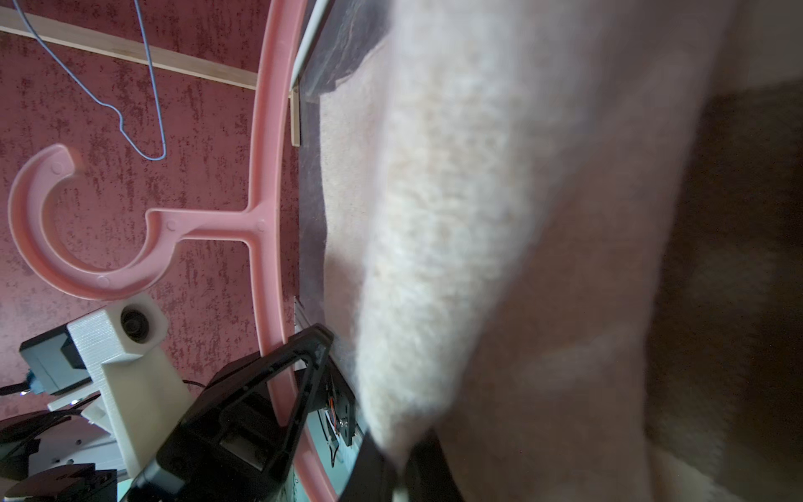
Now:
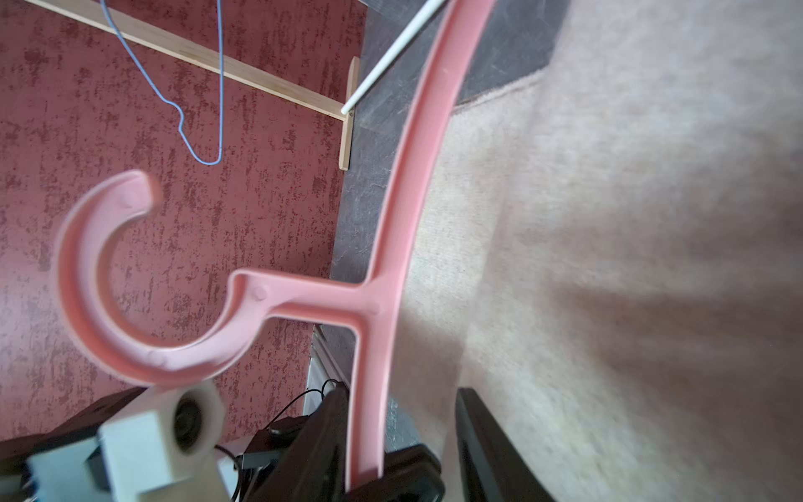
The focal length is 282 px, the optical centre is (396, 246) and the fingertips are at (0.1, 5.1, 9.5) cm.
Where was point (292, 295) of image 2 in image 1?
[199, 223]
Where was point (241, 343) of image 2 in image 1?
[163, 264]
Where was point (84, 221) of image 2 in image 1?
[27, 189]
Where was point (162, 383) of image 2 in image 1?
[109, 298]
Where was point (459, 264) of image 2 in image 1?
[362, 208]
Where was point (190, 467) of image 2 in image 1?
[141, 350]
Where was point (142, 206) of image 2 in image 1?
[68, 171]
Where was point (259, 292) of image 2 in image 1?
[171, 225]
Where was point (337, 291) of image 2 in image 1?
[231, 217]
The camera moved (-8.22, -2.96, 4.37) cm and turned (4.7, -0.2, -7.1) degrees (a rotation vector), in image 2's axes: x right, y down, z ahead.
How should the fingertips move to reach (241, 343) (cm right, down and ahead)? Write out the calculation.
In image 1: (163, 264)
Lens distortion: small
Without the rotation = (163, 264) rotated by (-4.7, 0.2, 7.1) degrees = (162, 258)
Parallax in y = 258 - 343 = -85 px
Pixels from centre = 258 - 246 = 12 px
Depth = (focal length * move down - pixels from centre * move ahead) / parallax = (282 * (-2.96) - 12 * 4.37) / (-85) = (-834.72 - 52.44) / (-85) = -887.16 / (-85) = 10.4 cm
Right of the camera ~ -5.7 cm
Down from the camera ~ 3.4 cm
Offset = (right, down, depth) - fingertips = (-5.7, 3.4, 10.4) - (0.1, 5.1, 9.5) = (-5.8, -1.7, 0.9) cm
If I closed now, would that point be between the fingertips? no
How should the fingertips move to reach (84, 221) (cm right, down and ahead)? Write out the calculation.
In image 1: (27, 189)
Lens distortion: small
Without the rotation = (27, 189) rotated by (-4.7, 0.2, 7.1) degrees = (45, 169)
Parallax in y = 169 - 221 = -52 px
Pixels from centre = 169 - 246 = -77 px
Depth = (focal length * move down - pixels from centre * move ahead) / parallax = (282 * (-2.96) - (-77) * 4.37) / (-52) = (-834.72 - (-336.49)) / (-52) = -498.23 / (-52) = 9.6 cm
Right of the camera = (x - centre x) * depth / focal length = (84 - 396) * 9.6 / 282 = -10.6 cm
Down from the camera = (y - centre y) * depth / focal length = (221 - 246) * 9.6 / 282 = -0.9 cm
Offset = (right, down, depth) - fingertips = (-10.6, -0.9, 9.6) - (0.1, 5.1, 9.5) = (-10.7, -6.0, 0.1) cm
If I closed now, would that point be between the fingertips? no
